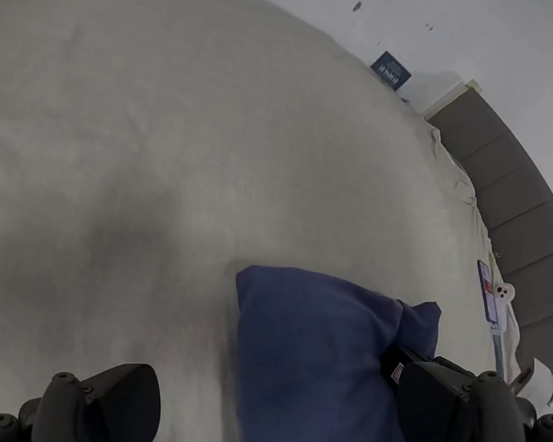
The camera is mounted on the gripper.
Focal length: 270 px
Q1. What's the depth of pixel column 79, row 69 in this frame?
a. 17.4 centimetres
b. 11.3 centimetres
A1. a

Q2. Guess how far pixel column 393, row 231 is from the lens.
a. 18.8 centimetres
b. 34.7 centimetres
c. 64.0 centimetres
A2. b

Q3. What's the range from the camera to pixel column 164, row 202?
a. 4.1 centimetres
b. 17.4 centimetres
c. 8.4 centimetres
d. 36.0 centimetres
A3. b

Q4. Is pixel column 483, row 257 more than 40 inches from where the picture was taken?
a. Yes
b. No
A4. b

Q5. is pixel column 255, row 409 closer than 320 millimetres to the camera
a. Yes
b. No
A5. a

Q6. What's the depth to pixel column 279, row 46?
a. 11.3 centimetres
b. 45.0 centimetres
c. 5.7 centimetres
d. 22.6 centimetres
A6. b

